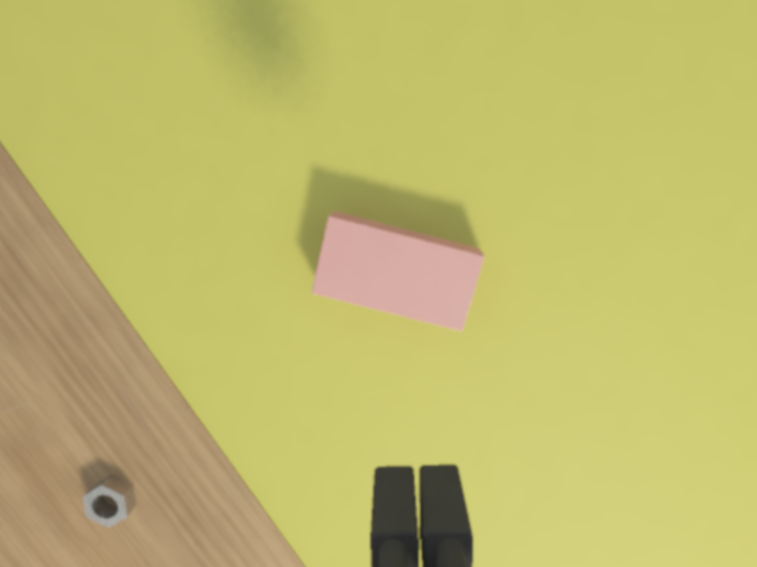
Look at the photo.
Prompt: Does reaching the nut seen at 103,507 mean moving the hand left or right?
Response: Left for the nut seen at 103,507.

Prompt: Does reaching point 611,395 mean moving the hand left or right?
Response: Right for point 611,395.

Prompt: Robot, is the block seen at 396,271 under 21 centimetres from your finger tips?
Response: Yes.

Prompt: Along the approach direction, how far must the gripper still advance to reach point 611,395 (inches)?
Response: Something like 4.6 inches.

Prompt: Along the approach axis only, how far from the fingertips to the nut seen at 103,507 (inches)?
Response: Still 4.7 inches.

